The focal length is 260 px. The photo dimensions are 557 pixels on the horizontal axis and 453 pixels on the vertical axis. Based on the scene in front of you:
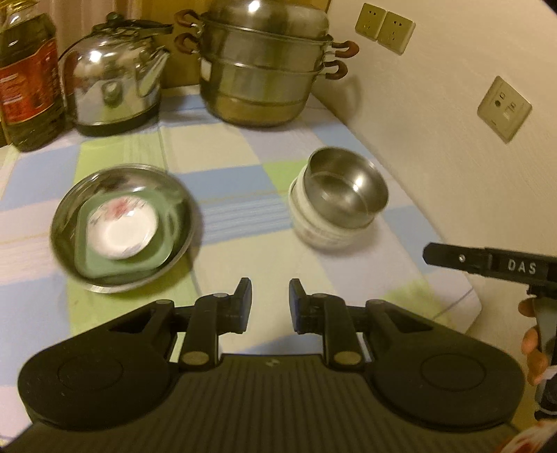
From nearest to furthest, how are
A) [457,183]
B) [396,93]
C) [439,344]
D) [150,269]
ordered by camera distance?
1. [439,344]
2. [150,269]
3. [457,183]
4. [396,93]

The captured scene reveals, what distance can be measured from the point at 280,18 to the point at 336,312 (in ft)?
1.584

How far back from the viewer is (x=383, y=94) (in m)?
0.521

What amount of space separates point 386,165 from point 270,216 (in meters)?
0.349

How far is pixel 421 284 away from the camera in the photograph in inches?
14.92

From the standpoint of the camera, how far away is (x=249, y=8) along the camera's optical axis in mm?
347

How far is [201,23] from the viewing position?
41.2cm

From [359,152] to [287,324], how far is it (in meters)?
0.445

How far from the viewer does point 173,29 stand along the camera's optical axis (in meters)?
0.432

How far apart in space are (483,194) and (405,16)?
0.414 meters

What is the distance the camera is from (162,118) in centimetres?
50.2

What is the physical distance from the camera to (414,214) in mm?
486

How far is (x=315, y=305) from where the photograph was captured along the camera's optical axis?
0.337 feet

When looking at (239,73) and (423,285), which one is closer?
(423,285)

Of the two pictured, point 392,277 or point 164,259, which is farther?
point 392,277

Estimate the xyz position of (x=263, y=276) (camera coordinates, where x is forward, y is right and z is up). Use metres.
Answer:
(0.336, -0.011, -0.073)

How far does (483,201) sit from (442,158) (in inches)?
4.88

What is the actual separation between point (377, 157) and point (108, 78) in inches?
24.50

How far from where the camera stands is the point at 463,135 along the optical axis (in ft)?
1.216

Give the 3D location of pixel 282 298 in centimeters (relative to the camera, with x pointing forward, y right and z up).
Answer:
(32.2, 1.4, -9.9)

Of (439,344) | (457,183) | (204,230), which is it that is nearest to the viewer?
(439,344)

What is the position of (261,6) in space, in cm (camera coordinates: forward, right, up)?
(34.9, -1.8, 38.3)

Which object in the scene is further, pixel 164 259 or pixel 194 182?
pixel 194 182
